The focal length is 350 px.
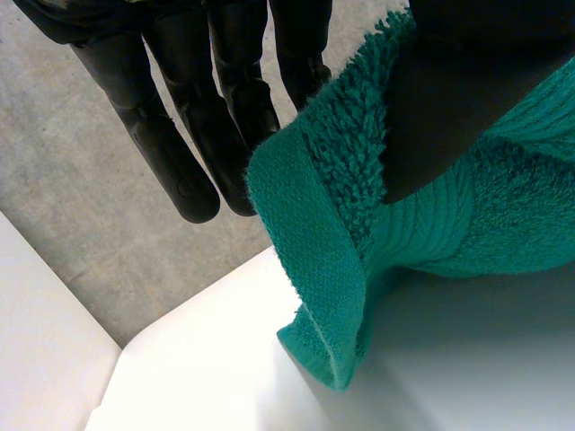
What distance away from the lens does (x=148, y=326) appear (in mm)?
636

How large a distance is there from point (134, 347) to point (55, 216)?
24.8 centimetres

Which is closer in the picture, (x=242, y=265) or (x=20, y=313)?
(x=20, y=313)

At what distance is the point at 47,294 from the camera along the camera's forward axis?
20.45 inches

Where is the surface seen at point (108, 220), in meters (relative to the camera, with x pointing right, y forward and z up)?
(-0.295, 0.574, -0.003)

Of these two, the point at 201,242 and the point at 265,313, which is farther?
the point at 201,242

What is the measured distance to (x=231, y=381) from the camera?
364mm

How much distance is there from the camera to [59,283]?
0.56 meters

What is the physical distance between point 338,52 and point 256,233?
34.4 centimetres

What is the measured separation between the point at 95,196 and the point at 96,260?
11.2 cm

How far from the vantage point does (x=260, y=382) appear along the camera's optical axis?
33.8cm

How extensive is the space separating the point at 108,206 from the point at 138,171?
0.08m

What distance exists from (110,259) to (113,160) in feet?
0.55

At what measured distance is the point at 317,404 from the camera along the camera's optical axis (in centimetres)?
28.0

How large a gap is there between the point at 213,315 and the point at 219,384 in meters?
0.17

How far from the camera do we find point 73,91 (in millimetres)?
513

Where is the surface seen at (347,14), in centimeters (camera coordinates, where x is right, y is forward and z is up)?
(9.8, 58.2, 33.9)

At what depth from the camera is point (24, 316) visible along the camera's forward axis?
0.45 meters

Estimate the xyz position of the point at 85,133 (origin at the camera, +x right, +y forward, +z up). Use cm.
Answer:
(-30.7, 53.1, 13.0)

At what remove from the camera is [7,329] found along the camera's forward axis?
1.364 ft
